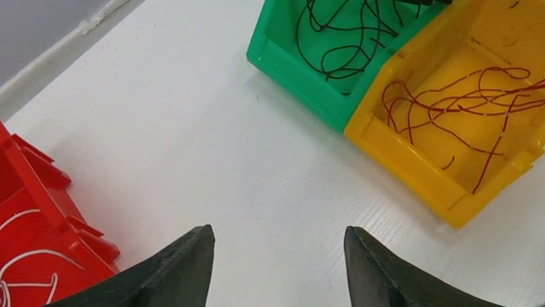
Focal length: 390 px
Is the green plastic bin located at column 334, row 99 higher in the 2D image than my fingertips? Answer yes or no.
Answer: yes
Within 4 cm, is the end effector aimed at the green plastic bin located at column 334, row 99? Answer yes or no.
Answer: no
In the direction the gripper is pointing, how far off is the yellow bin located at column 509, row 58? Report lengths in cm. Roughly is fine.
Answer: ~23 cm
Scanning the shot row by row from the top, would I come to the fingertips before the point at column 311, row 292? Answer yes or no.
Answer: yes
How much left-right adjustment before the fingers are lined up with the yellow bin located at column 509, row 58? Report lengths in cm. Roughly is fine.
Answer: right by 20 cm
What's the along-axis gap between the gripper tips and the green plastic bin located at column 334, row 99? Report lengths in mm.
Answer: ~175 mm
